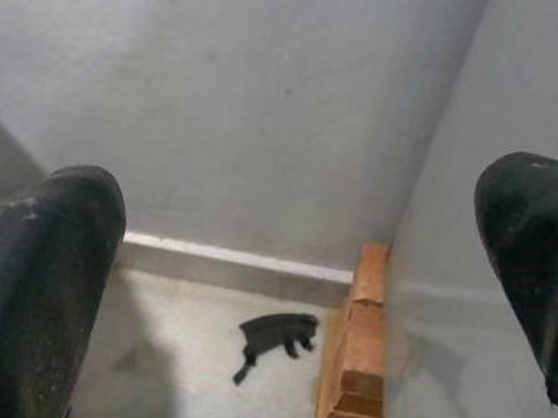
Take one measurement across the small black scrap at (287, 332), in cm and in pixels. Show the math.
Physical size ≈ 12.2 cm
Opposite edges: (244, 352), (317, 319)
Size in the image = √((317 - 244)² + (352 - 319)²) = 80 px
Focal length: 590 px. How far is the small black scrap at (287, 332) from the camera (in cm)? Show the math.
Distance = focal length · physical size / size in the image = 590 · 12.2 / 80 = 90.0 cm
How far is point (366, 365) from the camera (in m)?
0.680
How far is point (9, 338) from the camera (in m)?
0.060
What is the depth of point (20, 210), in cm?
7.4
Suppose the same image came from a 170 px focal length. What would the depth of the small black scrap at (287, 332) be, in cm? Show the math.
Distance = focal length · physical size / size in the image = 170 · 12.2 / 80 = 25.9 cm
